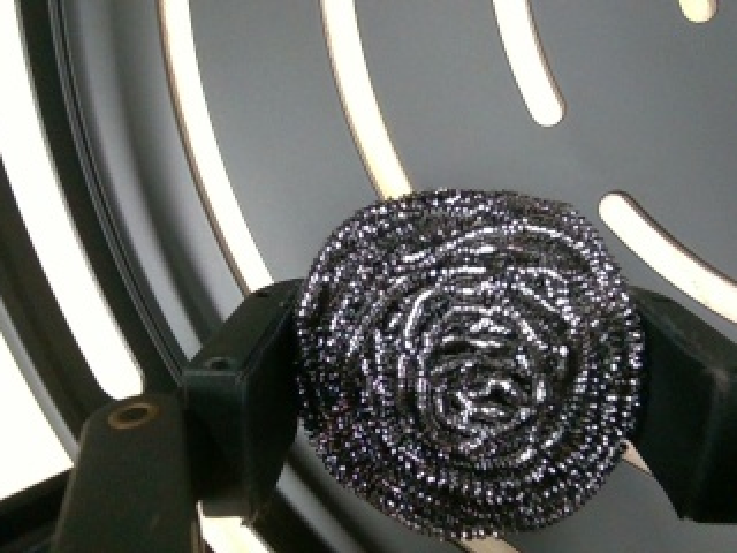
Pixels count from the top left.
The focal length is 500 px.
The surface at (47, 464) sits 5.5 inches from the camera.
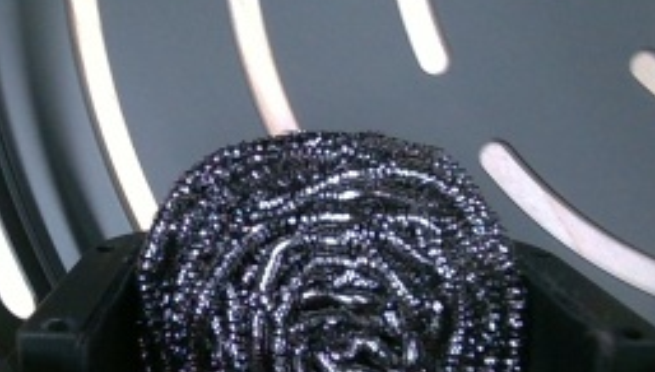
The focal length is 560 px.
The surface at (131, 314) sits 2.9 inches from the camera.
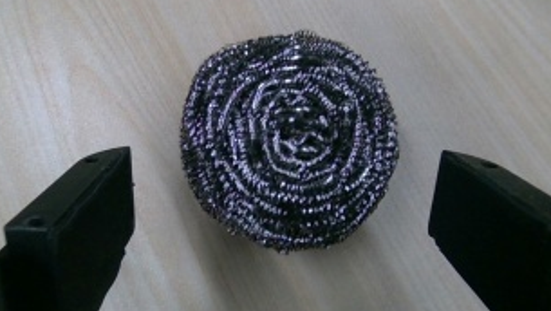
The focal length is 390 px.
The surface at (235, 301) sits 5.2 inches from the camera.
